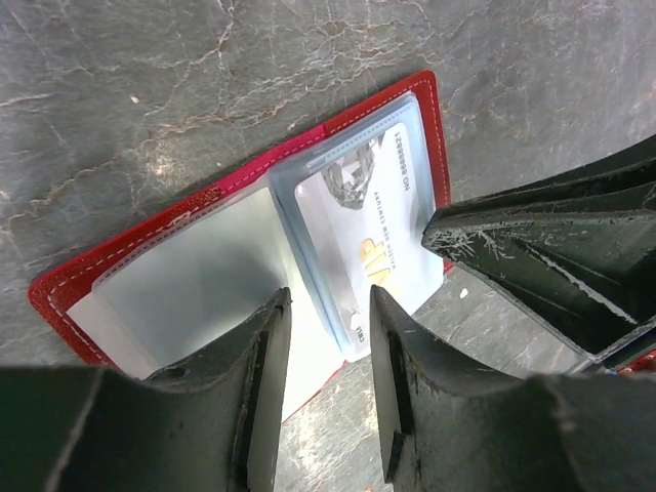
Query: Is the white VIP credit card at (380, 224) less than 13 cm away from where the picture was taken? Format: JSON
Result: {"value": false}
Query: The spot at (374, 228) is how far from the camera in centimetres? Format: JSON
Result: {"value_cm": 15.9}
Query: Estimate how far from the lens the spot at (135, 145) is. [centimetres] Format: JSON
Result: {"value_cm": 11.1}
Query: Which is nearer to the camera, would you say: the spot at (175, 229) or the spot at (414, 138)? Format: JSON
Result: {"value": "spot at (175, 229)"}
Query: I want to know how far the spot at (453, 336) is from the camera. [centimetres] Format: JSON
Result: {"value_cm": 24.8}
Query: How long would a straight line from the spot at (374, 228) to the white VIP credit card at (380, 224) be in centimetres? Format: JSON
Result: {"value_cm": 0.3}
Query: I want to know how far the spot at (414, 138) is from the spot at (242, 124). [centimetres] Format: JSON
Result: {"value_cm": 7.0}
